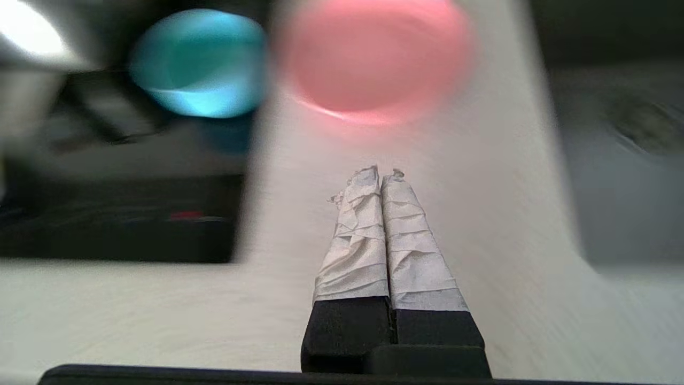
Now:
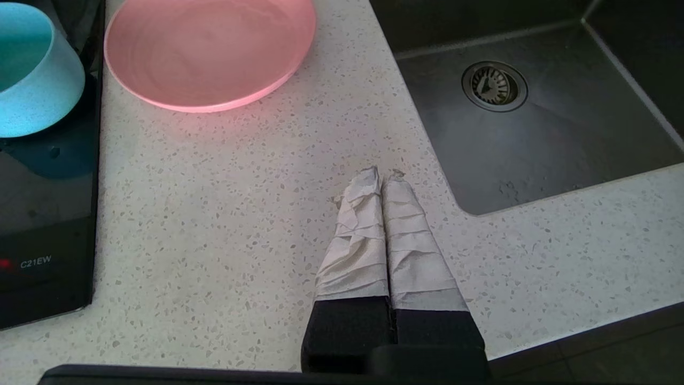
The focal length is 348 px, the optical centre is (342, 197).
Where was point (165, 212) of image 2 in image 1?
[298, 199]
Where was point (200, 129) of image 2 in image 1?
[337, 130]
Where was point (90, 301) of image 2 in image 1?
[228, 260]
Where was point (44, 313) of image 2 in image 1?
[200, 258]
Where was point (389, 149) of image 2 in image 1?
[512, 183]
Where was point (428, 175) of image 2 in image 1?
[549, 217]
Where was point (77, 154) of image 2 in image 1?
[238, 135]
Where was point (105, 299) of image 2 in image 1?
[242, 259]
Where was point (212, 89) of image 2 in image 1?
[354, 95]
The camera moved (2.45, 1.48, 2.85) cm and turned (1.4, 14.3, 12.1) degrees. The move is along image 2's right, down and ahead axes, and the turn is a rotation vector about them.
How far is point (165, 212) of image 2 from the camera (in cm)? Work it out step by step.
Same point in image 1: (298, 199)
Lens distortion: small
With the camera's turn undone = (298, 199) rotated by (-1.4, -14.3, -12.1) degrees = (208, 227)
Disparity in x = 208 - 165 = 43 px
Pixels from centre = 208 - 342 = -134 px
Depth = (focal length * move right - pixels from centre * move ahead) / disparity = (348 * 2.45 - (-134) * 2.85) / 43 = (852.6 - (-381.9)) / 43 = 1234.5 / 43 = 28.7 cm
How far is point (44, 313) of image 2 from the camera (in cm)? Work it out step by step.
Same point in image 1: (200, 258)
Lens distortion: small
With the camera's turn undone = (200, 258) rotated by (-1.4, -14.3, -12.1) degrees = (105, 319)
Disparity in x = 105 - 44 = 61 px
Pixels from centre = 105 - 342 = -237 px
Depth = (focal length * move right - pixels from centre * move ahead) / disparity = (348 * 2.45 - (-237) * 2.85) / 61 = (852.6 - (-675.45)) / 61 = 1528.05 / 61 = 25.1 cm
